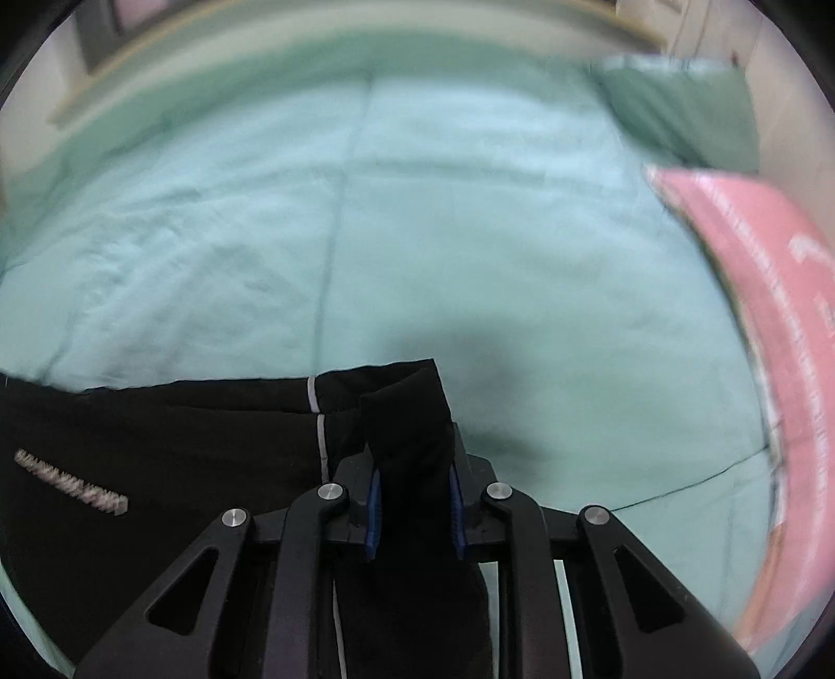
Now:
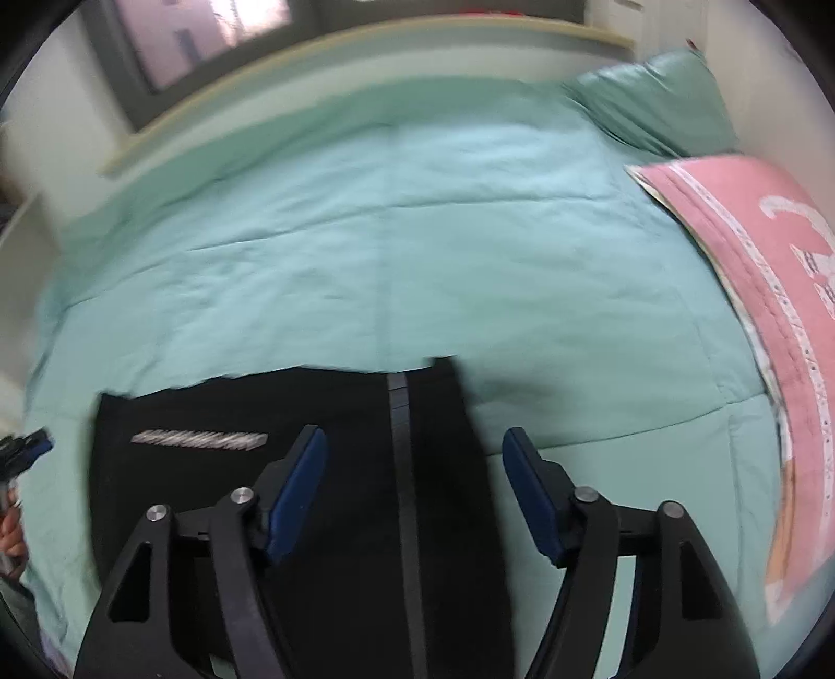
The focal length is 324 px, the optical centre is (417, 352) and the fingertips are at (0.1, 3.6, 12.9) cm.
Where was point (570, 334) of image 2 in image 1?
[577, 371]
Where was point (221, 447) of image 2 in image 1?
[89, 503]
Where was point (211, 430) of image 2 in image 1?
[74, 473]
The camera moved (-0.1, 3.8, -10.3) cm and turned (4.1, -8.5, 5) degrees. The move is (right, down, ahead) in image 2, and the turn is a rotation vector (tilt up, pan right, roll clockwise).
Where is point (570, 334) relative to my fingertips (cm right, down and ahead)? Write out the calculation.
In image 1: (577, 371)
Lens distortion: small
Corrected for the turn = (577, 371) rotated by (-4.1, 8.5, -5) degrees = (645, 380)
Shift in x = 645 - 570 = 75 px
Pixels from centre = 645 - 417 = 228 px
Depth = (focal length * move right - pixels from centre * move ahead) / shift = (324 * (-0.1) - 228 * (-10.3)) / 75 = (-32.4 - (-2348.4)) / 75 = 2316 / 75 = 30.9 cm
Right of the camera: about 15.8 cm
Down from the camera: about -1.9 cm
Offset = (right, down, depth) - fingertips = (15.8, -1.9, 30.9) - (0.1, 3.6, 12.9) = (15.7, -5.5, 18.0) cm
Between the fingers? no
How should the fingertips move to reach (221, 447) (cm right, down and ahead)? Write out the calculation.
In image 1: (89, 503)
Lens distortion: too large to triangulate
Estimated depth: about 24.1 cm
Right of the camera: about -17.5 cm
Down from the camera: about 8.4 cm
Offset = (right, down, depth) - fingertips = (-17.5, 8.4, 24.1) - (0.1, 3.6, 12.9) = (-17.6, 4.8, 11.2) cm
Between the fingers? no
